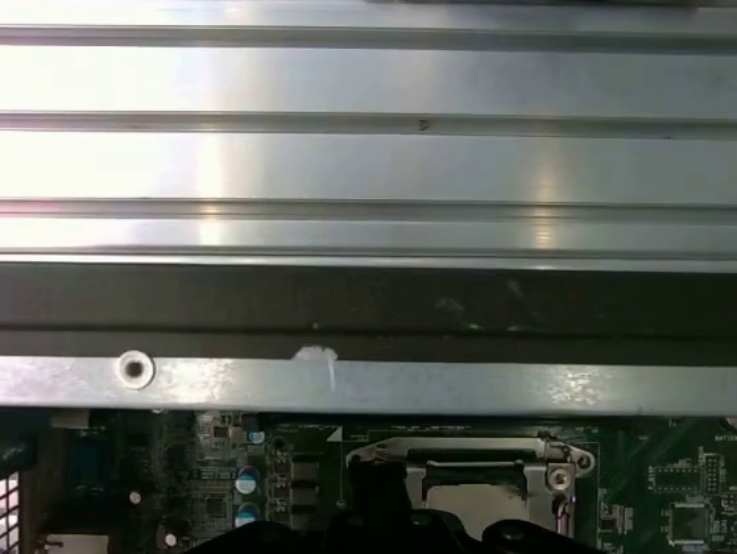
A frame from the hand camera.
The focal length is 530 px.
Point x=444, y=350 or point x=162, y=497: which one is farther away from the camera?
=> point x=162, y=497
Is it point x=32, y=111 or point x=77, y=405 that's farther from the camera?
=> point x=32, y=111
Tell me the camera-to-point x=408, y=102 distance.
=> 24.5 cm
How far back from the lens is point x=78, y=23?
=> 23.4 cm
